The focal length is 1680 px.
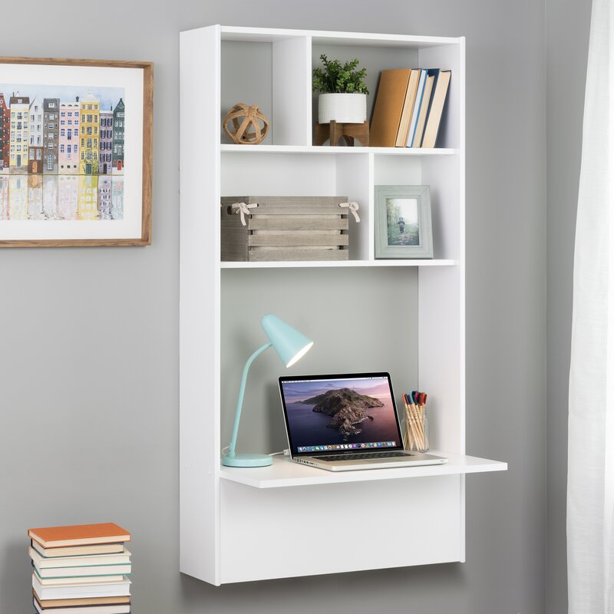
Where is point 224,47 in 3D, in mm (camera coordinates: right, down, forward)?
(-224, -704, 4545)

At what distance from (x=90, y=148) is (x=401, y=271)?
1.05 meters

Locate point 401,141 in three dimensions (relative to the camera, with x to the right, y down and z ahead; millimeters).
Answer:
(256, -451, 4569)

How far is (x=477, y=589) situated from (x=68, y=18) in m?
2.07

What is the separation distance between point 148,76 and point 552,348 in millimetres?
1537

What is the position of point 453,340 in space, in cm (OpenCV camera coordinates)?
(41, 9, 466)

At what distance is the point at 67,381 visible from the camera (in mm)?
4365

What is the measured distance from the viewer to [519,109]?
198 inches

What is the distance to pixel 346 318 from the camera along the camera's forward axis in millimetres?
4800

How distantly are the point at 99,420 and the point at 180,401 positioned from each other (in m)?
0.24

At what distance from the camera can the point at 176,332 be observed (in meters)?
4.52

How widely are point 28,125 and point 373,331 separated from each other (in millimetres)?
1201

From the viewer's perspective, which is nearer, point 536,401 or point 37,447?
point 37,447

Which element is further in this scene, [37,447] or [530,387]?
[530,387]

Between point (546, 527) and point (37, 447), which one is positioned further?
point (546, 527)

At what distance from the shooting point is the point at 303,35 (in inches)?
172

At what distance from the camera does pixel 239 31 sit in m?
4.30

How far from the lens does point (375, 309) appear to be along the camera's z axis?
4.85 metres

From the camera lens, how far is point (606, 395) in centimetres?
428

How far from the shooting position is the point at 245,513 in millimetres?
4314

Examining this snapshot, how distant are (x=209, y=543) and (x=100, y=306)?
0.68 metres
